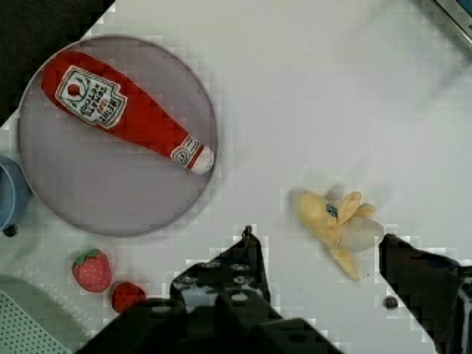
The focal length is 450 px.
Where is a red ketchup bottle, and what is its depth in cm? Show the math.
Location: (93, 92)
Endpoints: (45, 67), (211, 151)
Apparent size = √((211 − 45)² + (151 − 67)²) = 186 px
Physical size ≈ 22.1 cm
Distance from the camera = focal length × physical size ÷ apparent size = 450 × 22.1 ÷ 186 = 53.5 cm
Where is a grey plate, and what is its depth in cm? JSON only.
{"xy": [120, 191], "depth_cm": 59.9}
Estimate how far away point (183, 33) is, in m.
0.595
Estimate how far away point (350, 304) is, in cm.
60.3
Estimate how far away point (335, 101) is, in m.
0.602
